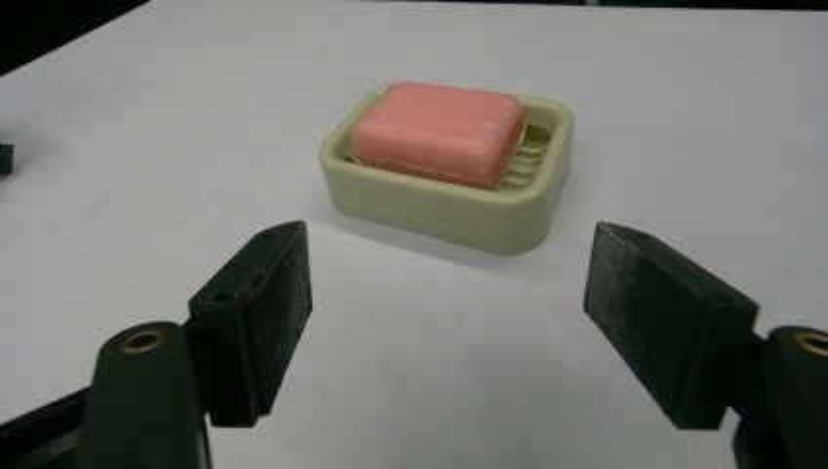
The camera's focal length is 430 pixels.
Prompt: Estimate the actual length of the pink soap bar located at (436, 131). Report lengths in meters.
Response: It's about 0.078 m long.

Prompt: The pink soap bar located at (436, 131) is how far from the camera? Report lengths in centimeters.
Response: About 20.1 cm from the camera.

